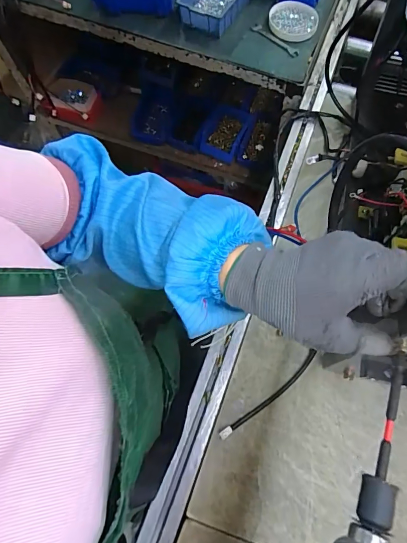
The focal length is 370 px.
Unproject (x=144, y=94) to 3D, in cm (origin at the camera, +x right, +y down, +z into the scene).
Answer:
(-18.1, -56.4, 114.5)

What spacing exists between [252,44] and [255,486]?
74.9cm

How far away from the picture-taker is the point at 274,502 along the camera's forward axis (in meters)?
0.49

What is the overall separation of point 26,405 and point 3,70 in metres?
1.06

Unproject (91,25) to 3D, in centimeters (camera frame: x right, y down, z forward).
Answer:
(-22.4, -50.3, 73.3)

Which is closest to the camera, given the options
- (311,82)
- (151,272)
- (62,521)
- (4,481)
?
(4,481)

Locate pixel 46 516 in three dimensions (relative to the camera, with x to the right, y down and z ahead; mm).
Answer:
(-76, 123, 236)

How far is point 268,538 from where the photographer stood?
1.586ft

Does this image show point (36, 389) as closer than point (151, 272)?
Yes

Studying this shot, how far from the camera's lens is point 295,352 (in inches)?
21.09

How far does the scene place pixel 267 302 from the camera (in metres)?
0.27

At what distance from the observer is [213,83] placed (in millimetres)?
1100

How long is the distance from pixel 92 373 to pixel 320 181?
1.684 ft

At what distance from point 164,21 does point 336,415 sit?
79.1 centimetres

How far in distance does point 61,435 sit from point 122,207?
168mm

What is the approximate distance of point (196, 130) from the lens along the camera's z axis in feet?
3.50

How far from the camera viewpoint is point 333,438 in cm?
50.5

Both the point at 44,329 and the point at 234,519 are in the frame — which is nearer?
the point at 44,329

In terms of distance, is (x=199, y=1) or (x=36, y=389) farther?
(x=199, y=1)

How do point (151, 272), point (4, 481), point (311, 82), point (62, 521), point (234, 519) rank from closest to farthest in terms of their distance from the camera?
point (4, 481) < point (62, 521) < point (151, 272) < point (234, 519) < point (311, 82)

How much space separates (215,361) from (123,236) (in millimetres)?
277

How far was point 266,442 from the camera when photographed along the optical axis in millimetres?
510

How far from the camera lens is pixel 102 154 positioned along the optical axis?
0.33m
